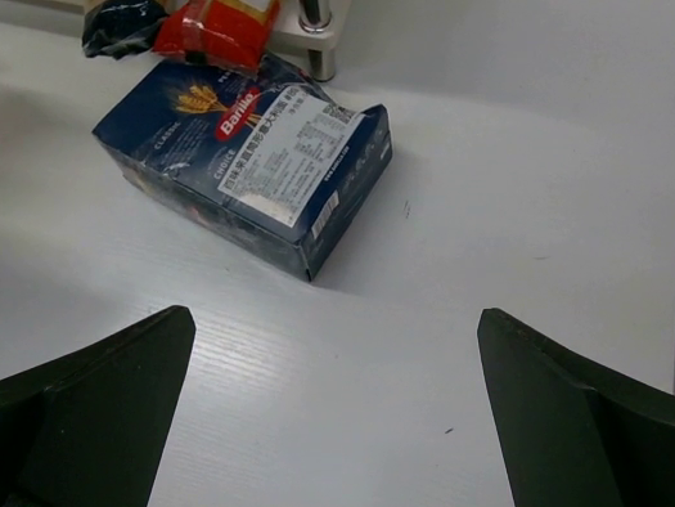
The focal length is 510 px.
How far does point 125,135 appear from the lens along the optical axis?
395mm

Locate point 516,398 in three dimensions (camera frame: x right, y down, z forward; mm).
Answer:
(41, 33, 114)

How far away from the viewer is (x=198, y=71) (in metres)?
0.421

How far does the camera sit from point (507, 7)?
512 mm

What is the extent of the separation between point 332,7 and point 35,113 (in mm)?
304

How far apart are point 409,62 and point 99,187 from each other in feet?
1.034

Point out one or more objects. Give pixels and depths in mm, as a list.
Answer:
- dark-blue box (252,161): 370 mm

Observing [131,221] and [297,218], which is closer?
[297,218]

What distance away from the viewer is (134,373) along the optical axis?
113 millimetres

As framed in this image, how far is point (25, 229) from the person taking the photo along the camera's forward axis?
451 mm

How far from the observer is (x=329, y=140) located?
37.1 cm

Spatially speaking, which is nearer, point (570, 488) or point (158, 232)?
point (570, 488)

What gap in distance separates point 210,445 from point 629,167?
0.428 meters

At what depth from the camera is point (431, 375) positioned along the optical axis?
0.393 meters

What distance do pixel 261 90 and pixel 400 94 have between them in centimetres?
15.2

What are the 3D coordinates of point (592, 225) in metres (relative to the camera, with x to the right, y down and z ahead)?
(0.220, -0.024, 0.427)

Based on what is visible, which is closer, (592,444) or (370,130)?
(592,444)

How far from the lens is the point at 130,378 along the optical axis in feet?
0.366
